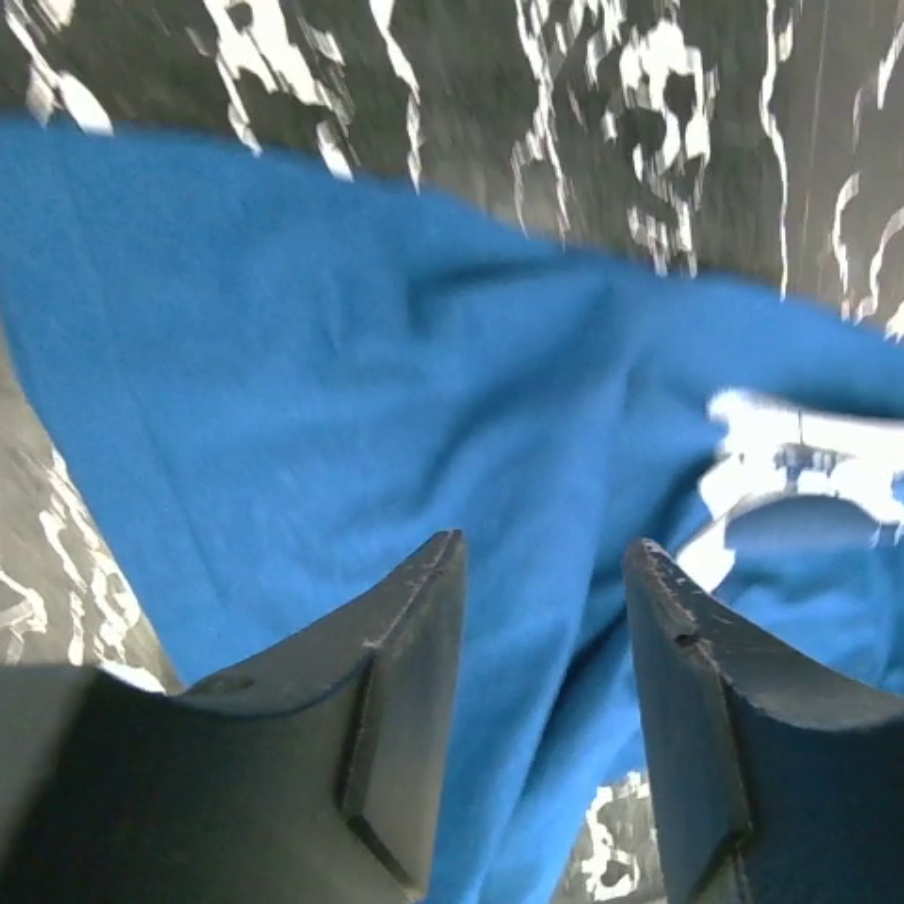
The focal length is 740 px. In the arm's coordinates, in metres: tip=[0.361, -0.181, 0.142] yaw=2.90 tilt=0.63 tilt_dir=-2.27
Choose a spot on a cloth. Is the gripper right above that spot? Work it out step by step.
Cloth: at (290, 371)
Going straight down, the gripper lands at: (442, 407)
Offset right in the picture ≈ -0.051 m
Offset up in the picture ≈ 0.015 m
Picture right, in the arm's axes = (cos(yaw), sin(yaw)) = (cos(2.90), sin(2.90)) = (-0.971, 0.239)
Picture up, in the arm's axes = (-sin(yaw), cos(yaw)) = (-0.239, -0.971)
Move = offset right × picture right + offset up × picture up = -0.051 × (-0.971, 0.239) + 0.015 × (-0.239, -0.971) = (0.046, -0.027) m
Target = tip + move = (0.361, -0.181) + (0.046, -0.027) = (0.407, -0.208) m
Length of the move = √(0.046² + (-0.027)²) = 0.053 m
Lined up (within 0.02 m)? 0.053 ≥ 0.02, so no
